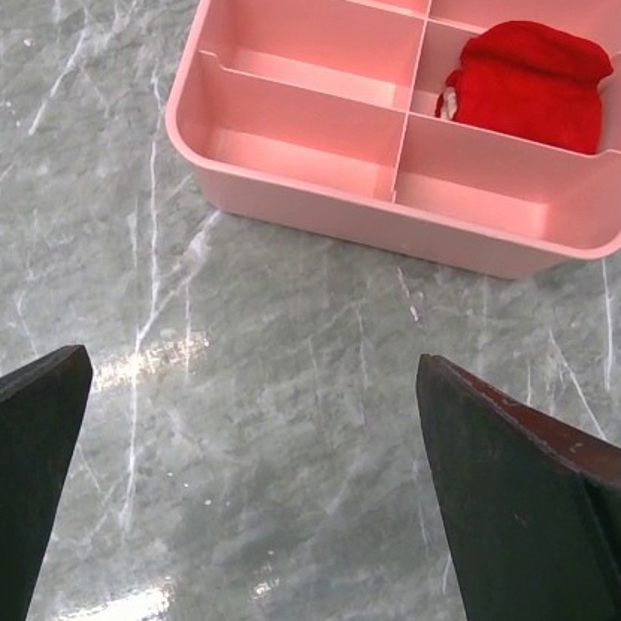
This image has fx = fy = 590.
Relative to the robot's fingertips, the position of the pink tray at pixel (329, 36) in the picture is higher.
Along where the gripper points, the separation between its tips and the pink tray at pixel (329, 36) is 26 centimeters.
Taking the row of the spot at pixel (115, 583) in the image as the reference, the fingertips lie above it.
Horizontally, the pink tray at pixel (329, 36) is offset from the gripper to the right.
